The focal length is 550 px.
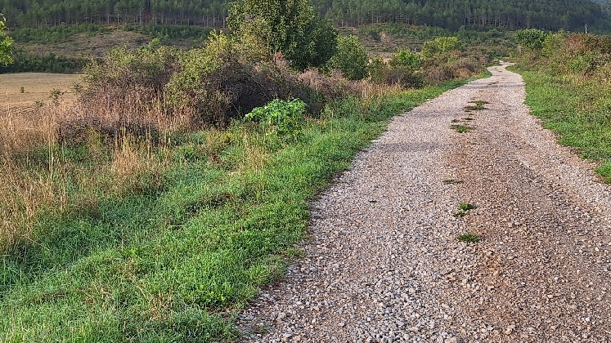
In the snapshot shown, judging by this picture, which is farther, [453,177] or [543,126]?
[543,126]

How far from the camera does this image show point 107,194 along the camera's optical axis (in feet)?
27.1

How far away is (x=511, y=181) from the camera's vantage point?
29.0ft

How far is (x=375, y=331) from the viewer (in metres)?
4.25

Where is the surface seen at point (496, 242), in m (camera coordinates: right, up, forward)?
(2.14, -0.77, 6.16)

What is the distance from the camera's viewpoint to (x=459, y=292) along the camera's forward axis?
16.1 ft

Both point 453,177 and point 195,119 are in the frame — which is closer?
point 453,177

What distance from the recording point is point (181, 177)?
9.40 metres

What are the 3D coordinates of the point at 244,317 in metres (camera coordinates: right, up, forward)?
(-0.48, -1.13, 4.55)

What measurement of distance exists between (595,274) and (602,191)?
349cm

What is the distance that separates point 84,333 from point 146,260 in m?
1.79

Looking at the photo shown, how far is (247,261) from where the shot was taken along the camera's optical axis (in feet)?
18.5

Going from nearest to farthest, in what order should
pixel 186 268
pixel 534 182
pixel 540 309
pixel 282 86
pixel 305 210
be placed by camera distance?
1. pixel 540 309
2. pixel 186 268
3. pixel 305 210
4. pixel 534 182
5. pixel 282 86

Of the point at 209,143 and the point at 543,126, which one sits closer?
the point at 209,143

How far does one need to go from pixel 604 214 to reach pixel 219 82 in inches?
416

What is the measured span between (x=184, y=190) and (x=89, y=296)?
12.0ft

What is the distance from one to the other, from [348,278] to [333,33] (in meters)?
21.6

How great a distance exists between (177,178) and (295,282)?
4.70 meters

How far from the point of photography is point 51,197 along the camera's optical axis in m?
7.55

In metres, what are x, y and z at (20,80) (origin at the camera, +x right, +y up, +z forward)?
(-21.84, 7.14, 42.54)

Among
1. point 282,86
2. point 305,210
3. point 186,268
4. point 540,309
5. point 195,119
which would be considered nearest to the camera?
point 540,309

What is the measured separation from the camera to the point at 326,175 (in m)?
9.28

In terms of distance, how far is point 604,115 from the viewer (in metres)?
15.1
